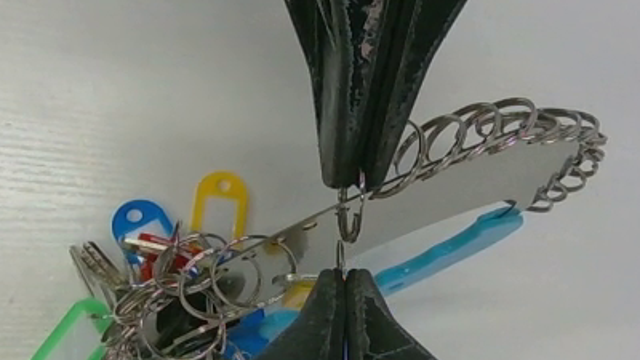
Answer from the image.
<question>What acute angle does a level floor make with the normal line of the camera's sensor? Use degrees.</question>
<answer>approx. 65°</answer>
